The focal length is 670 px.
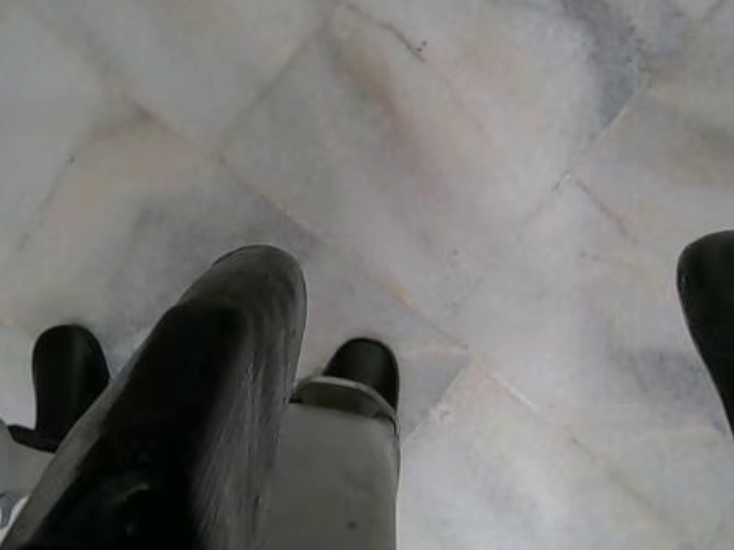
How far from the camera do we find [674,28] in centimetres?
61.7

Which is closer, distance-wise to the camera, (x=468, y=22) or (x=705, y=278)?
(x=705, y=278)

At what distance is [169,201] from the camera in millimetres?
649

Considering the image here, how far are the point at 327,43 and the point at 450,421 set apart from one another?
379 millimetres

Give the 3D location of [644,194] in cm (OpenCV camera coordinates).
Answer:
(26.1, -7.6, 61.8)

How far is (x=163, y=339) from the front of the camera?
7.0 cm

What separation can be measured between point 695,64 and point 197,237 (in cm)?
50.0

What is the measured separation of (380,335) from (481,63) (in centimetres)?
27.7

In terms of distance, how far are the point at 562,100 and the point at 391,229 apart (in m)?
0.202

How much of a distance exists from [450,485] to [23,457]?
0.366 meters

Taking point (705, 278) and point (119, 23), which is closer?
point (705, 278)

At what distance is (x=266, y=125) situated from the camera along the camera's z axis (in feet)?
2.112

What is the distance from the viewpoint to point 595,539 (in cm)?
62.0

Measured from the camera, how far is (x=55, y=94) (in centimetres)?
66.0

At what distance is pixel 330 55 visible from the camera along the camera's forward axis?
640 mm

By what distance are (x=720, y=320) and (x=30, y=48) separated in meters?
0.725

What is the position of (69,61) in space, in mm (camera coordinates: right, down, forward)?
(-291, -209, 659)

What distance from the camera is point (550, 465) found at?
623mm

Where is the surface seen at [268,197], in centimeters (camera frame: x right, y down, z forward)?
(-9.4, -7.4, 64.3)

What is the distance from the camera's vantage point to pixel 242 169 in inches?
25.39
